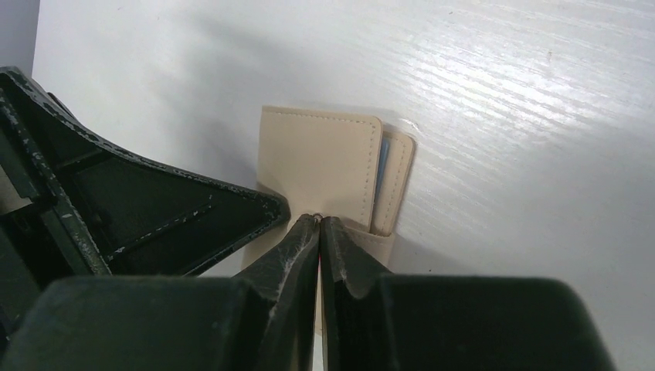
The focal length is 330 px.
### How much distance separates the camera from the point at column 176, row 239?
It's 14.6 cm away.

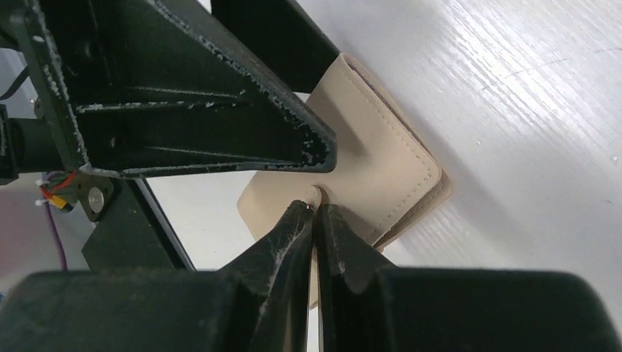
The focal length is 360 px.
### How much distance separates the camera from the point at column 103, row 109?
It's 11.5 cm away.

